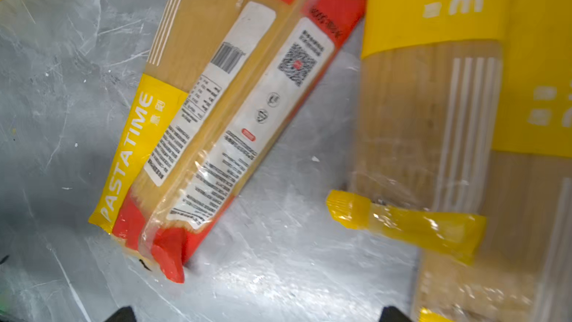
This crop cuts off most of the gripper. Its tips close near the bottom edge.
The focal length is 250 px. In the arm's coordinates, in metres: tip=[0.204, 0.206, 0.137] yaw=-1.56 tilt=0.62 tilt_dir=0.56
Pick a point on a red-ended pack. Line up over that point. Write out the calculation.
Red-ended pack: at (302, 14)
Where the gripper would land: (305, 247)
Error right in the picture ≈ 0.005 m
Error up in the picture ≈ 0.174 m
Picture right, in the arm's axes = (cos(yaw), sin(yaw)) = (cos(-1.56), sin(-1.56)) = (0.011, -1.000)
Picture up, in the arm's axes = (-sin(yaw), cos(yaw)) = (1.000, 0.011)
Move = error right × picture right + error up × picture up = 0.005 × (0.011, -1.000) + 0.174 × (1.000, 0.011) = (0.174, -0.003) m
New position = tip + move = (0.204, 0.206) + (0.174, -0.003) = (0.378, 0.203) m
Length of the move = √(0.174² + (-0.003)²) = 0.174 m
Already lined up (within 0.02 m)? 0.174 ≥ 0.02, so no
